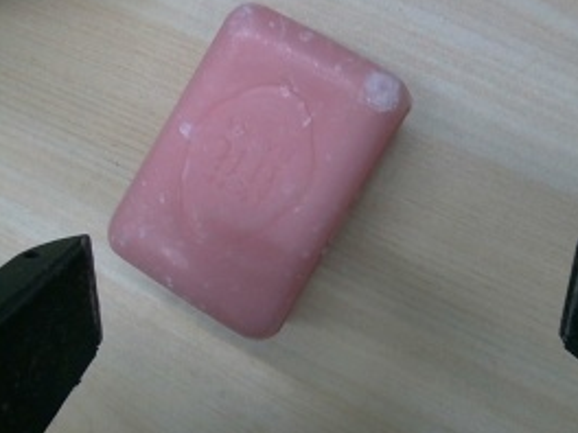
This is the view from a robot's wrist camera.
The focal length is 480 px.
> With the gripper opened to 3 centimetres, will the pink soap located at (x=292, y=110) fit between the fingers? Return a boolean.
false
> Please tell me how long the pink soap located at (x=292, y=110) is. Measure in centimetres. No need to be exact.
roughly 8 centimetres
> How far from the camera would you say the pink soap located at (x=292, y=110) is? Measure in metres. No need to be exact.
roughly 0.12 metres
